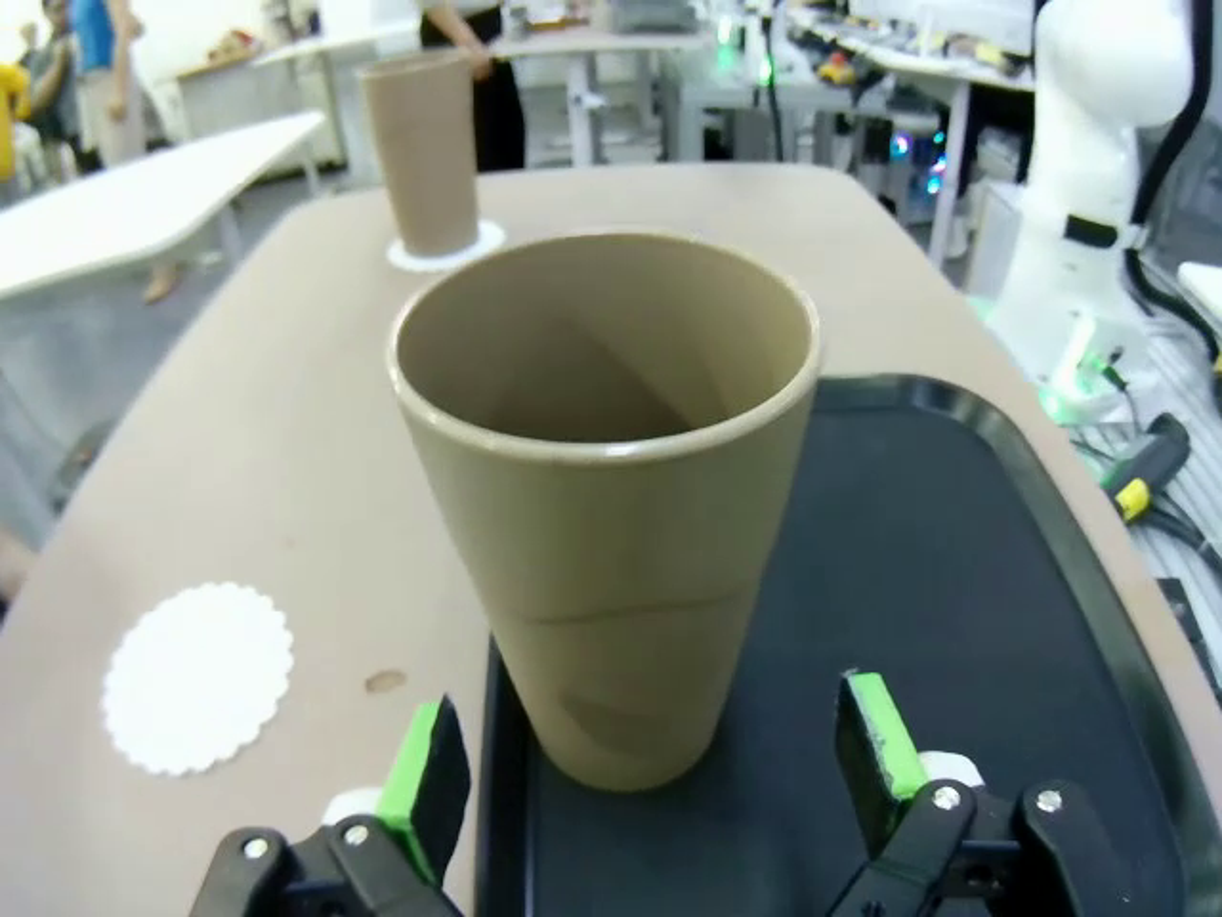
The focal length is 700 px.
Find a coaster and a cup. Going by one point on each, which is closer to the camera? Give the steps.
Coaster: pixel (197, 679), depth: about 25.0 cm
Cup: pixel (604, 390), depth: about 18.8 cm
Depths: 18.8 < 25.0
Closer to the camera: cup
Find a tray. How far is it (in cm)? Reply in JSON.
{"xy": [936, 564], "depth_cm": 27.9}
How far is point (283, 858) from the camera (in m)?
0.08
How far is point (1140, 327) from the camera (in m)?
0.56
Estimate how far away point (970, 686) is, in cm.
23.4
